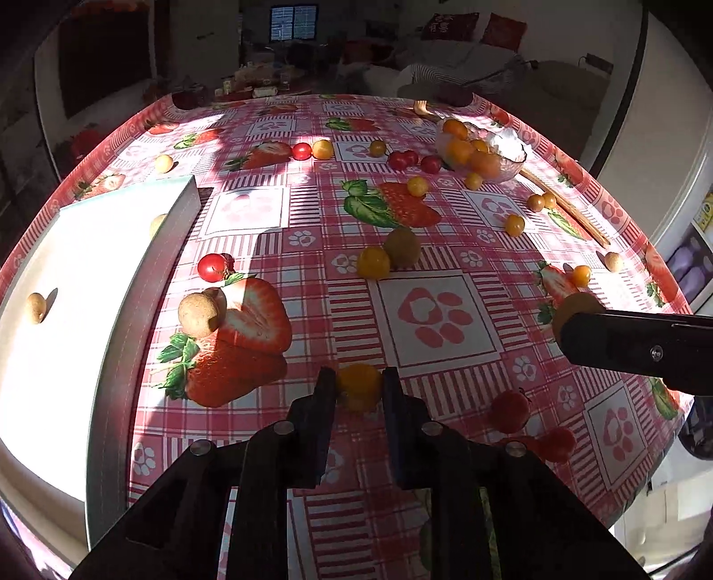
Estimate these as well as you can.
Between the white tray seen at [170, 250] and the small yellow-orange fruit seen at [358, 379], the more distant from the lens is the white tray.
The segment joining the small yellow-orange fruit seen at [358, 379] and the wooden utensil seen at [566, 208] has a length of 37.8 cm.
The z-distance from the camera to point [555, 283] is 19.7 cm.
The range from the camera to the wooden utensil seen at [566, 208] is 28.8 cm.
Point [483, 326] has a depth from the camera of 16.3 cm.
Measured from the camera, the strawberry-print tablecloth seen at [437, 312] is 16.6 cm away.
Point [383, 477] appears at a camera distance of 10.7 cm.
